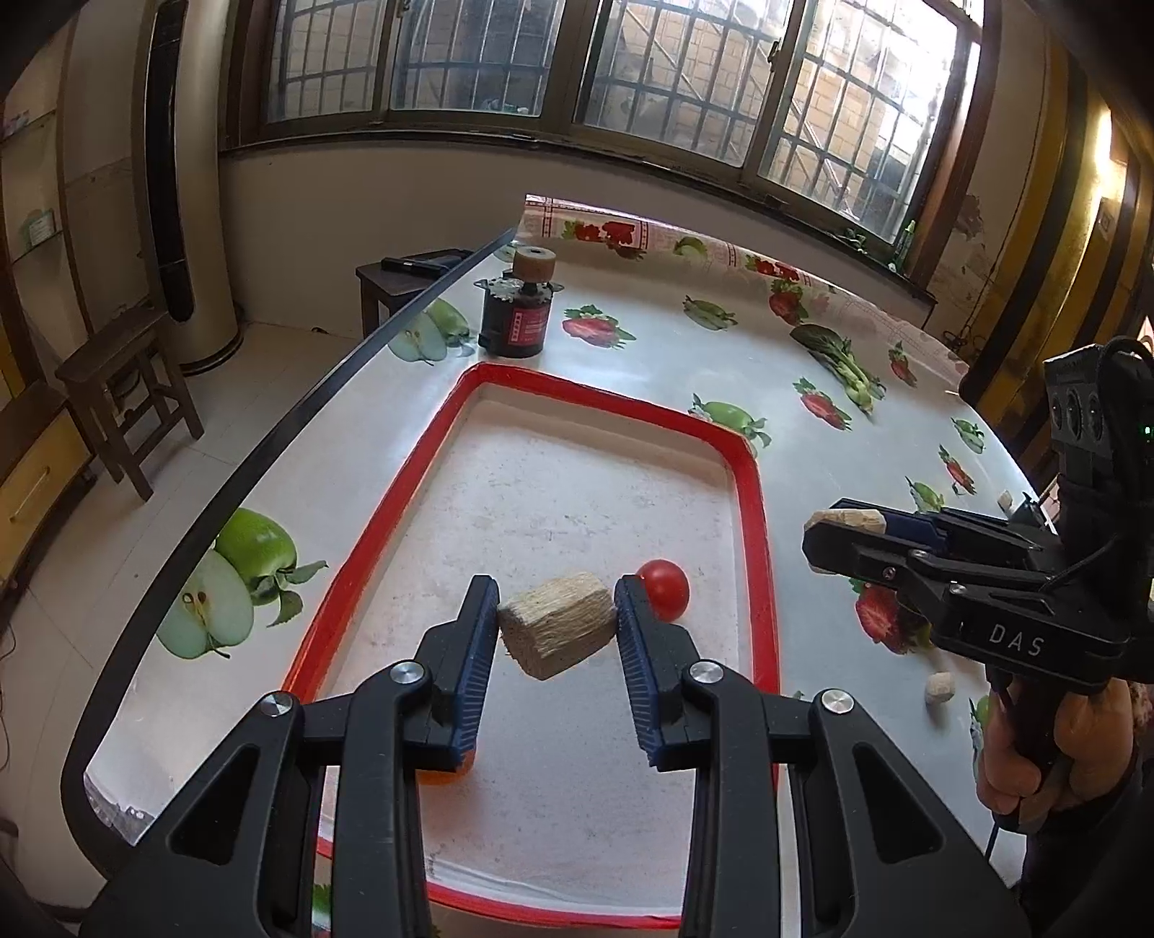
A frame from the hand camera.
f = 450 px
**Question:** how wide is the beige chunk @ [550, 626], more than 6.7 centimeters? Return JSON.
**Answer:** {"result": false}

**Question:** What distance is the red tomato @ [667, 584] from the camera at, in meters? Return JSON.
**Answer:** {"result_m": 0.21}

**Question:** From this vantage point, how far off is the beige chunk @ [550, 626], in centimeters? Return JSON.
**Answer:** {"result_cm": 11}

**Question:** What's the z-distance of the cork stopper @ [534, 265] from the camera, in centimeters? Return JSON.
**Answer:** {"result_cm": 32}

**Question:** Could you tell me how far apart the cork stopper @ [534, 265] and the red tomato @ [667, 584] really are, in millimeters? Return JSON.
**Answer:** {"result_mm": 258}

